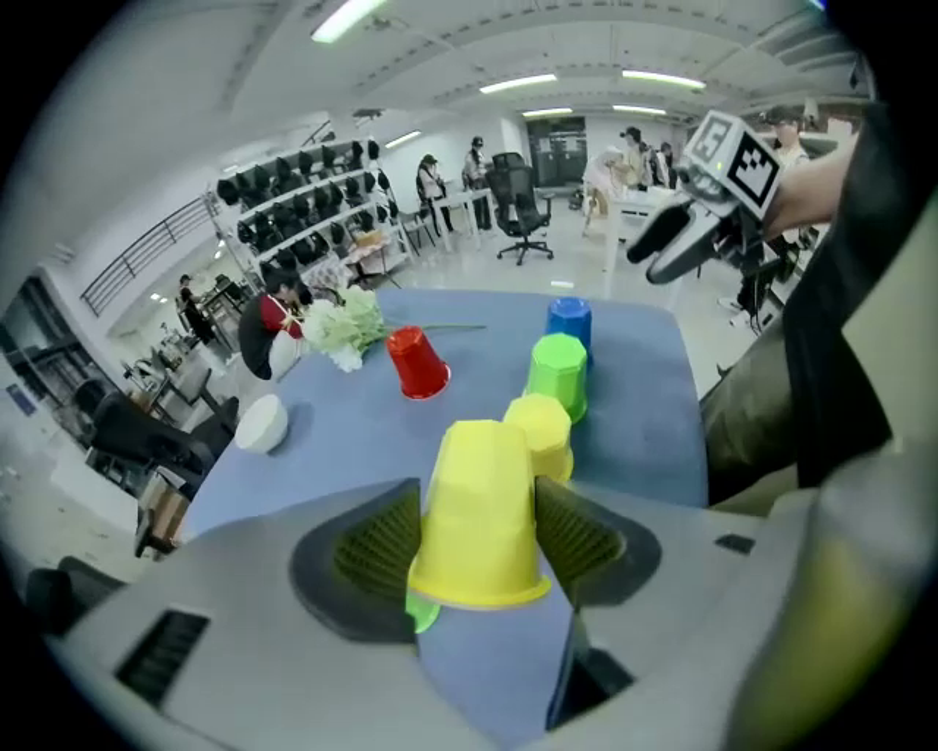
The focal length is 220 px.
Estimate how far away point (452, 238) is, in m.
3.55
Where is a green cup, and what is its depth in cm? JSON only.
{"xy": [559, 355], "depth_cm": 19.2}
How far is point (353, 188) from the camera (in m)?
1.96
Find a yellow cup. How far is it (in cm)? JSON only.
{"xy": [477, 556], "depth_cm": 8.3}
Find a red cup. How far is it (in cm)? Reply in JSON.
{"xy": [425, 374], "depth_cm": 27.6}
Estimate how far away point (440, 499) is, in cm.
10.4
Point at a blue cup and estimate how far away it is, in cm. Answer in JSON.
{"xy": [567, 314], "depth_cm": 22.9}
